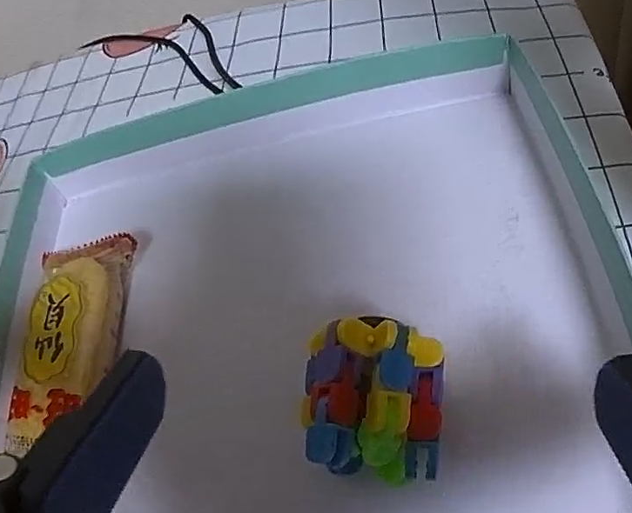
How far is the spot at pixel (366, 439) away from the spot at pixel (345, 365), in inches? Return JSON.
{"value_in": 0.8}

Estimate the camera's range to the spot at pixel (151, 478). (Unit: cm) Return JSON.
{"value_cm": 17.0}

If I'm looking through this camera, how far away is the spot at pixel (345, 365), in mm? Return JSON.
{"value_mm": 135}

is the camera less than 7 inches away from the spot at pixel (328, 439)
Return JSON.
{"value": true}

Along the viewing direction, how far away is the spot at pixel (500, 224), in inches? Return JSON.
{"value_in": 7.3}

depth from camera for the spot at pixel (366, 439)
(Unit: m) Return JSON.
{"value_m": 0.129}

